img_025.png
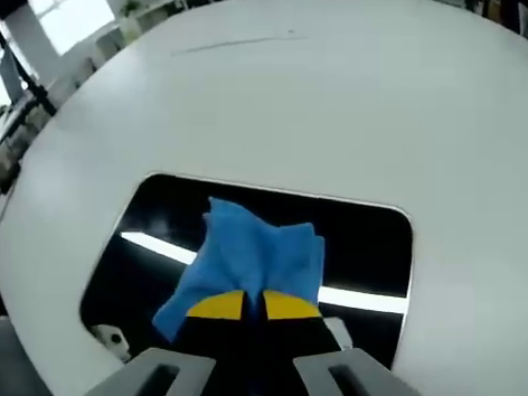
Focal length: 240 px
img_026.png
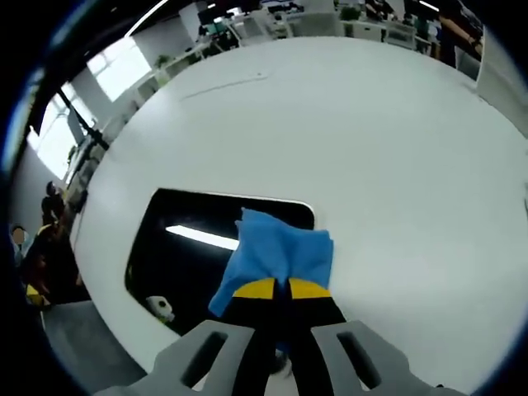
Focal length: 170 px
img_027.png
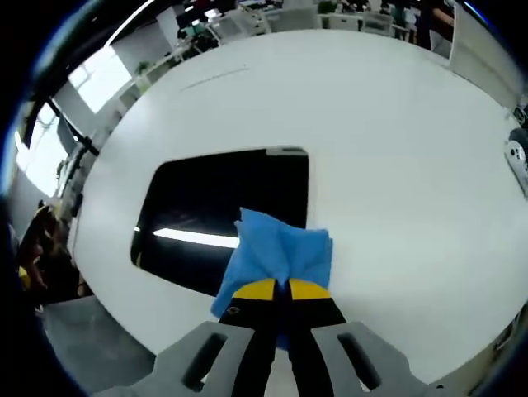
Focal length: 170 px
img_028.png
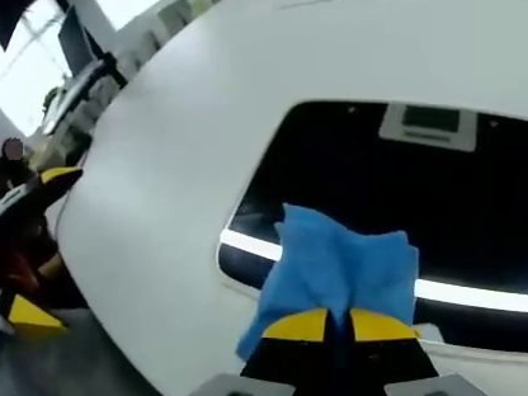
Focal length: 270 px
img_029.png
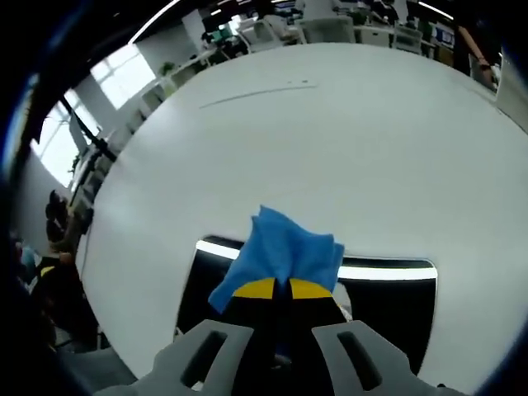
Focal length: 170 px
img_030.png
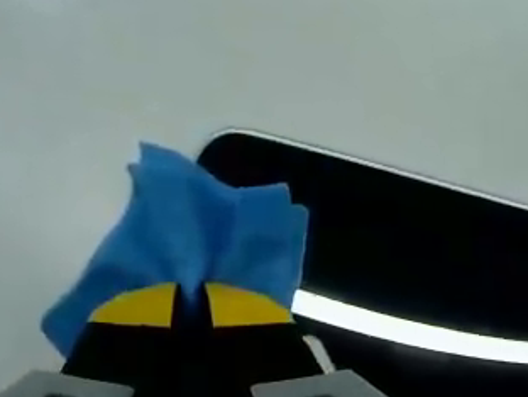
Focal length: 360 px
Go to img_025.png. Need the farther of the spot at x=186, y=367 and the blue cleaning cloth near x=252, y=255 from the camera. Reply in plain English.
Of the two, the spot at x=186, y=367 and the blue cleaning cloth near x=252, y=255, the farther is the blue cleaning cloth near x=252, y=255.
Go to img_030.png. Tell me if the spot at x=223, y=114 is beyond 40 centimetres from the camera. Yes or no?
no
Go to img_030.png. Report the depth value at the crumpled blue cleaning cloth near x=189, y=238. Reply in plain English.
The crumpled blue cleaning cloth near x=189, y=238 has a depth from the camera of 12 centimetres.
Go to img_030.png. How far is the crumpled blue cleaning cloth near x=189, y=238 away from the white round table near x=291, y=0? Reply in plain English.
As the crow flies, the crumpled blue cleaning cloth near x=189, y=238 to the white round table near x=291, y=0 is 18 centimetres.
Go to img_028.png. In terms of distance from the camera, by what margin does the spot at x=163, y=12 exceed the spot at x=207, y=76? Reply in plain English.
The spot at x=163, y=12 is more remote from the camera than the spot at x=207, y=76 by 292 centimetres.
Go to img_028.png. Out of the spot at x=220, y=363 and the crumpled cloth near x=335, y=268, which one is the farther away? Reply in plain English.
Of the spot at x=220, y=363 and the crumpled cloth near x=335, y=268, the more distant from the viewpoint is the spot at x=220, y=363.
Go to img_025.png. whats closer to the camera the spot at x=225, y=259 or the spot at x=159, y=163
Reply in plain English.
From the camera's viewpoint, the closer of the spot at x=225, y=259 and the spot at x=159, y=163 is the spot at x=225, y=259.
